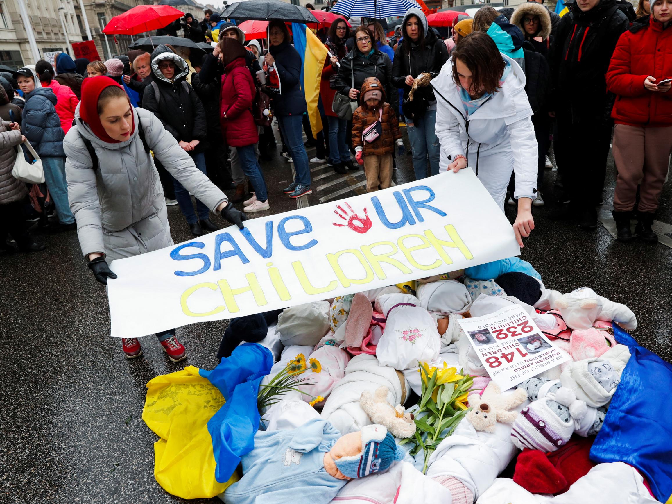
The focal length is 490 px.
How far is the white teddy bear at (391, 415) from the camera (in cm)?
227.9
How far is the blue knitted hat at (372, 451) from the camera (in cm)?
199.9
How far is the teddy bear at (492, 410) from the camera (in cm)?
223.0
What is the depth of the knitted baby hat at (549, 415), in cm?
206.6
